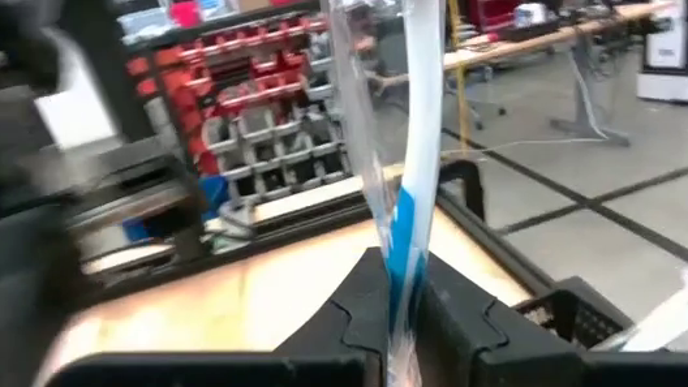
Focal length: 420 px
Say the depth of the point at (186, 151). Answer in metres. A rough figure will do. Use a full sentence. The distance from the camera to the point at (186, 151) is 2.5 m.
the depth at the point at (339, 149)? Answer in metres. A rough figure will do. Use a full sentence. The range from the camera to the point at (339, 149) is 2.3 m.
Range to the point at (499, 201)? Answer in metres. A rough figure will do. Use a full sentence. The estimated depth of the point at (499, 201) from the camera is 2.3 m.
